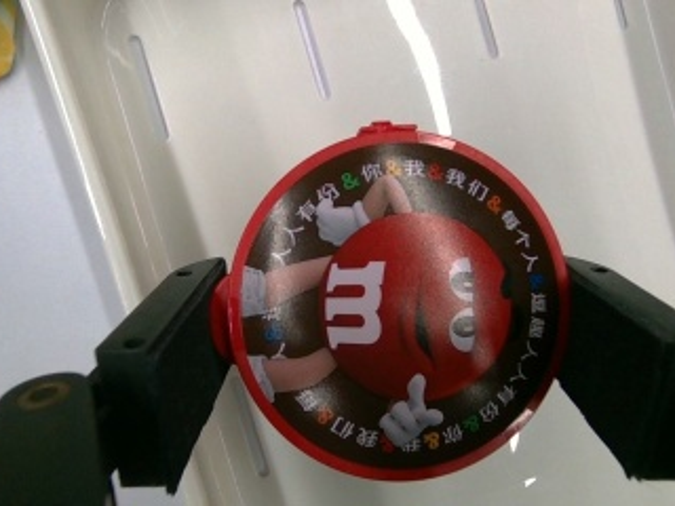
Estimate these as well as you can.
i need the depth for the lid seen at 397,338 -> From the viewpoint of this photo, the lid seen at 397,338 is 72 mm away.
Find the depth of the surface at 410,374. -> Measured from the camera, the surface at 410,374 is 72 mm away.
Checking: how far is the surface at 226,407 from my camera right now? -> The surface at 226,407 lies at roughly 153 mm from the camera.
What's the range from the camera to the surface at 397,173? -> The camera's distance to the surface at 397,173 comes out to 73 mm.
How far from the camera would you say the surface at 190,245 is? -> The camera sees the surface at 190,245 at a depth of 152 mm.
